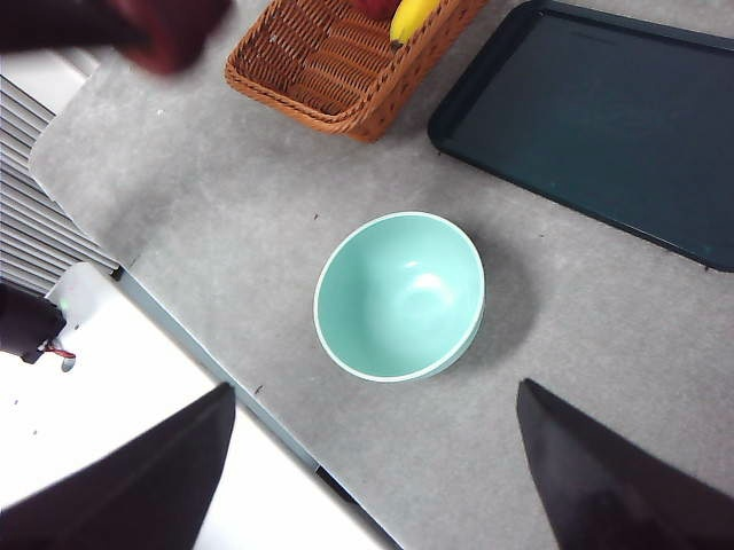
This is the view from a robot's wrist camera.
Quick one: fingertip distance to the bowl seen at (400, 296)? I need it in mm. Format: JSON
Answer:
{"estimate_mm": 274}
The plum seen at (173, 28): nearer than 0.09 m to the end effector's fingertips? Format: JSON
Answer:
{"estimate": false}
